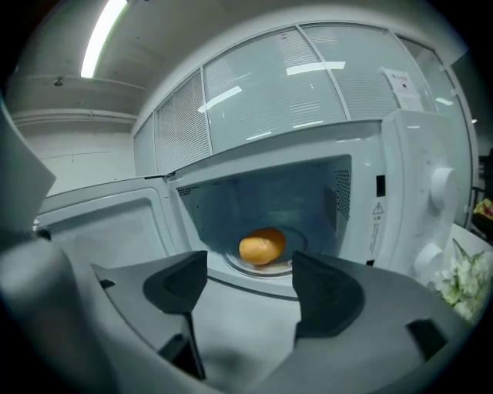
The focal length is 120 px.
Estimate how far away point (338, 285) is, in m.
0.04
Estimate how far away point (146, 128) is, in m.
1.48
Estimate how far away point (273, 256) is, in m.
0.18
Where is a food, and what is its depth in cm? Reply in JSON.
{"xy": [262, 246], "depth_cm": 18.4}
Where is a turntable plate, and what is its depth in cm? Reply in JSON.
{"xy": [272, 268], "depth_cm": 18.6}
